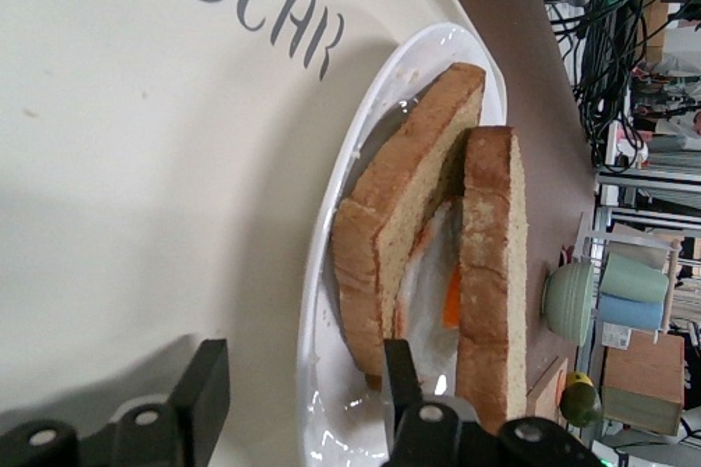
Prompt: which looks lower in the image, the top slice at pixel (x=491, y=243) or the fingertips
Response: The fingertips.

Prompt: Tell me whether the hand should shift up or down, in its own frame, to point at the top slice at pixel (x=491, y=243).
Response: Up.

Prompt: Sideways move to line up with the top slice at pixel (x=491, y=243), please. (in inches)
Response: Right: 2.7 in.

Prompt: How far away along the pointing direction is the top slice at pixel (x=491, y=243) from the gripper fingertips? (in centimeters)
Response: 4.4 cm.

